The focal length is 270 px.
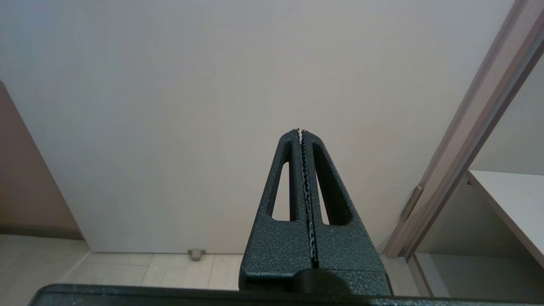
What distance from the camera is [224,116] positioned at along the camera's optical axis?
576 mm

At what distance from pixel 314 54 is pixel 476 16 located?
28.1 cm

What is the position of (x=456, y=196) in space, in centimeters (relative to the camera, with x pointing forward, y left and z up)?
(67.0, -46.6, -10.2)

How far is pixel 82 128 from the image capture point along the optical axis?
59.6cm

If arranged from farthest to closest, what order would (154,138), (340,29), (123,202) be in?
(123,202), (154,138), (340,29)

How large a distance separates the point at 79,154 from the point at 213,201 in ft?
1.111

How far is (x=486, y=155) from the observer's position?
0.592 m

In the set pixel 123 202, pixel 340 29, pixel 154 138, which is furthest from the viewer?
pixel 123 202

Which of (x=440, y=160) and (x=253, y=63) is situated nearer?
(x=253, y=63)

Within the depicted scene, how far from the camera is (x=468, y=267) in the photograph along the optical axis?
2.591 feet

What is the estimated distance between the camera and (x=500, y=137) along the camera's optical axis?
563 millimetres

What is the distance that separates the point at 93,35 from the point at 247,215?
0.543m

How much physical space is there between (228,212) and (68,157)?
414mm

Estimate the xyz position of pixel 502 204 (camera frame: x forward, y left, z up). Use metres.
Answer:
(0.545, -0.475, -0.099)

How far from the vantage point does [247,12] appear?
18.01 inches

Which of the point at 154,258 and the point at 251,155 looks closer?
the point at 251,155

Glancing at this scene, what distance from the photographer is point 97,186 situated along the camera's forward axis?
2.303 feet

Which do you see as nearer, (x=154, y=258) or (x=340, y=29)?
(x=340, y=29)

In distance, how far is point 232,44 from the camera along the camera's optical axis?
49.0cm

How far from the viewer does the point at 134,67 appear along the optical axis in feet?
1.686

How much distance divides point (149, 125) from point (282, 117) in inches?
11.45

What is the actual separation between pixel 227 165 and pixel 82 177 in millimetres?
376

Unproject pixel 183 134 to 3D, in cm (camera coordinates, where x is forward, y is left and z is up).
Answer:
(60.6, 19.7, 4.8)
